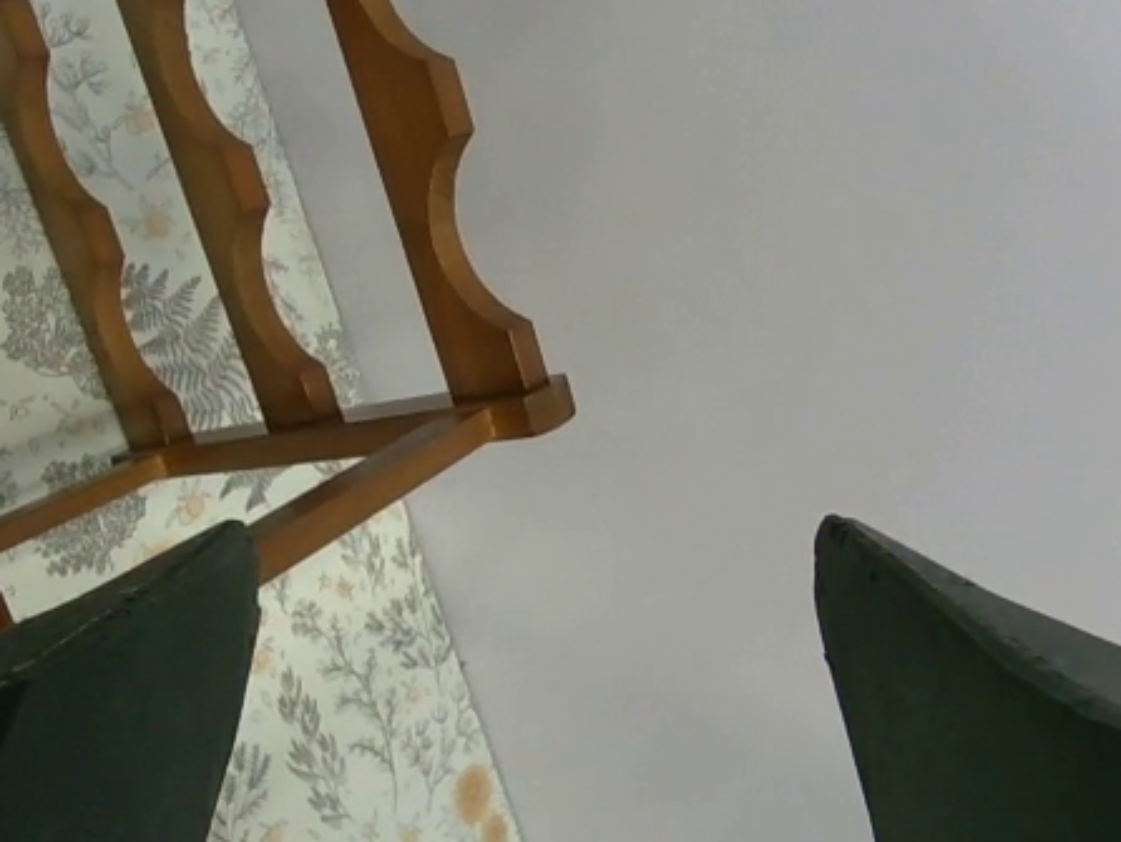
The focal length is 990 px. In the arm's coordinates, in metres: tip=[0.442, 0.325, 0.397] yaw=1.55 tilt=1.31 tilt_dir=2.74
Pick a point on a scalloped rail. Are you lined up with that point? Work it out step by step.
Scalloped rail: pixel (89, 252)
Where the gripper would land if lowered vertically: left of the image
Error right in the image ≈ 0.106 m
Error up in the image ≈ 0.178 m
Image right, in the arm's axes = (cos(yaw), sin(yaw)) = (cos(1.55), sin(1.55)) = (0.021, 1.000)
Image up, in the arm's axes = (-sin(yaw), cos(yaw)) = (-1.000, 0.021)
Move = error right × image right + error up × image up = 0.106 × (0.021, 1.000) + 0.178 × (-1.000, 0.021) = (-0.176, 0.110) m
Goal = tip + move = (0.442, 0.325) + (-0.176, 0.110) = (0.266, 0.435) m
Distance to move = √((-0.176)² + 0.110²) = 0.208 m
Lined up (within 0.02 m)? 0.208 ≥ 0.02, so no
